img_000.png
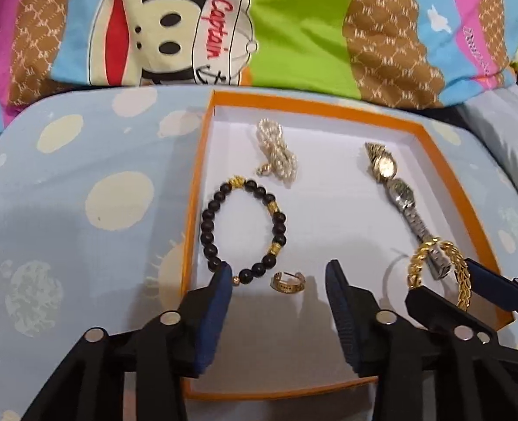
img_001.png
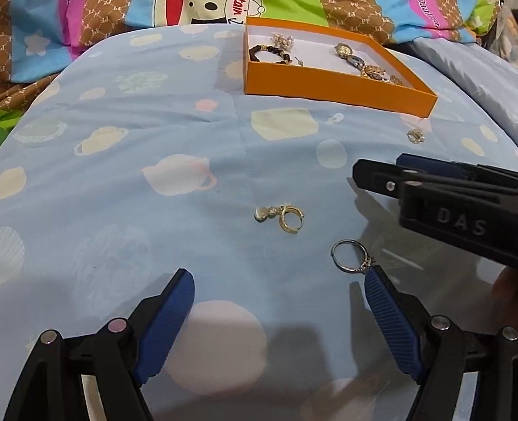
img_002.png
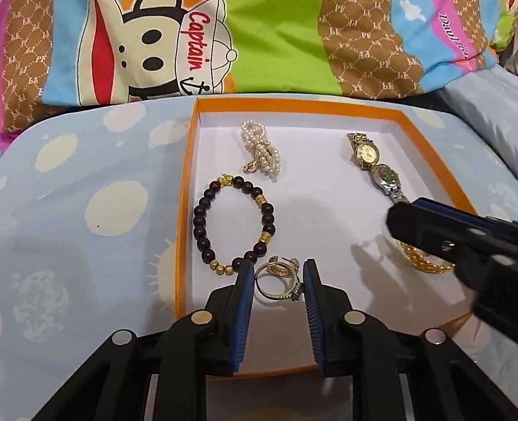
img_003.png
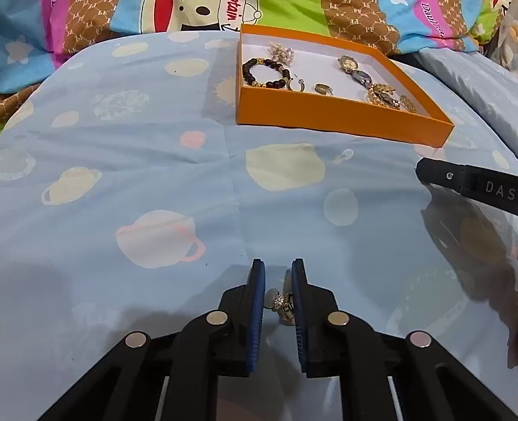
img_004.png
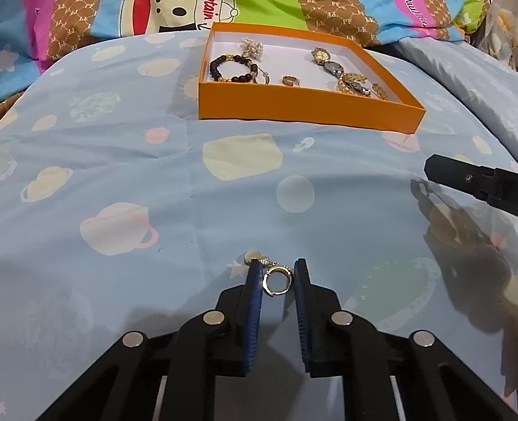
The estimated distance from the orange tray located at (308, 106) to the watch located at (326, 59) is 160 millimeters.
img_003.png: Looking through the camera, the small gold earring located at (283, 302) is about 121 millimeters away.
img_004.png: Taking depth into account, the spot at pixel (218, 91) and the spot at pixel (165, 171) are 71 millimeters apart.
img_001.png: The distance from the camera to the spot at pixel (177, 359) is 101 millimeters.
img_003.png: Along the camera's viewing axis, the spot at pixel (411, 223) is 159 millimeters out.
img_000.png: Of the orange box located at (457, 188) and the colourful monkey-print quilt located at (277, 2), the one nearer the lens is the orange box.
